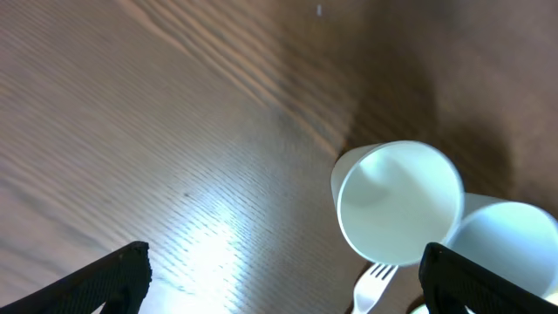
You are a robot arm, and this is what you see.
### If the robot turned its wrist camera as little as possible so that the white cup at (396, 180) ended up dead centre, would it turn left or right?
Right

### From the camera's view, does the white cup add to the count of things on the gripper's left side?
No

